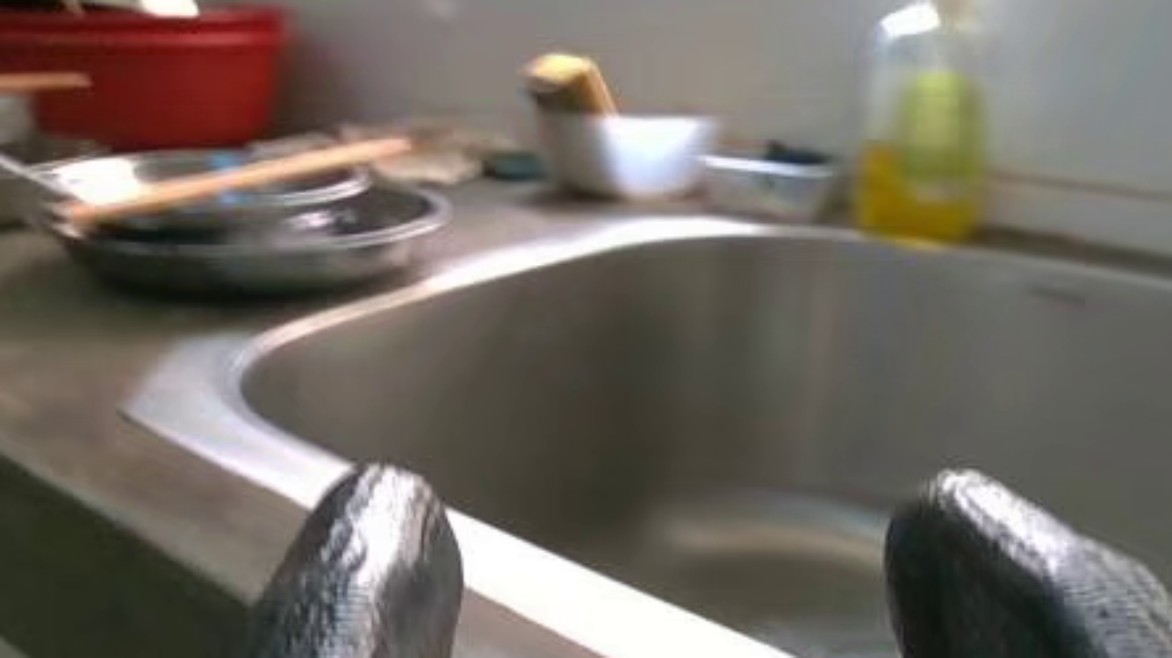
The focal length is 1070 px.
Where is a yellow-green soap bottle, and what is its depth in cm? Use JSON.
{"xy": [915, 130], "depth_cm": 62.1}
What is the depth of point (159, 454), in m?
0.302
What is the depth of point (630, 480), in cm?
64.9
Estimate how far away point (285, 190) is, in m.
0.494
